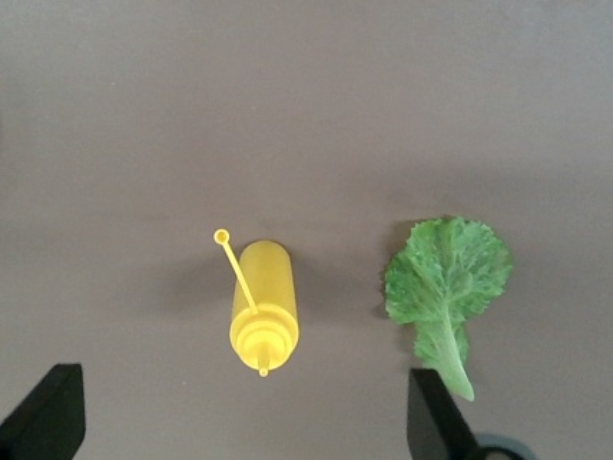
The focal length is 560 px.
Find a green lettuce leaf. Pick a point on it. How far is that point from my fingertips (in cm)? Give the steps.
Where the fingertips would meet: pixel (250, 380), depth ≈ 16.4 cm
Green lettuce leaf: pixel (453, 265), depth ≈ 50.5 cm
Ahead = object depth - fingertip depth = 50.5 - 16.4 = 34.1 cm
Right of the fingertips ≈ 16.2 cm
Down from the fingertips ≈ 2.0 cm
Total distance = √(ahead² + right² + down²) = √(34.1² + 16.2² + 2.0²) = 37.8 cm
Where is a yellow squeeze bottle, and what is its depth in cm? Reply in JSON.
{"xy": [265, 326], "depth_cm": 36.7}
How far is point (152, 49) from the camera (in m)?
0.468
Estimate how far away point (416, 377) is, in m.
0.140
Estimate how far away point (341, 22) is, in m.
0.470
